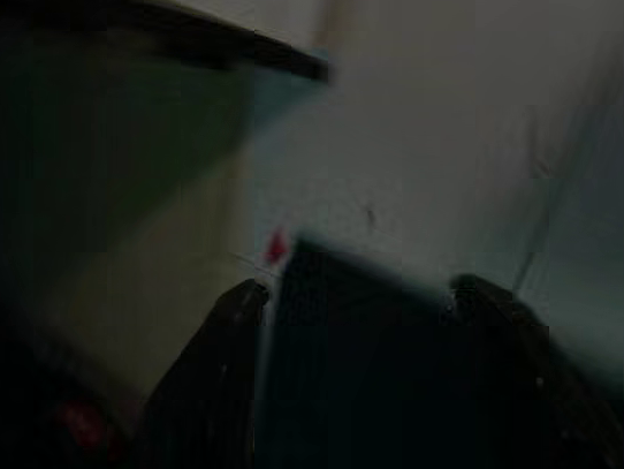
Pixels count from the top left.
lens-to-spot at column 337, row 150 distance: 30.3 inches
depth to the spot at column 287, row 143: 31.7 inches
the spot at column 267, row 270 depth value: 33.1 inches
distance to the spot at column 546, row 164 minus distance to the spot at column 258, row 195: -9.4 inches
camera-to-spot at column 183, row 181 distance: 35.6 inches
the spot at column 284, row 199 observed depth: 32.0 inches
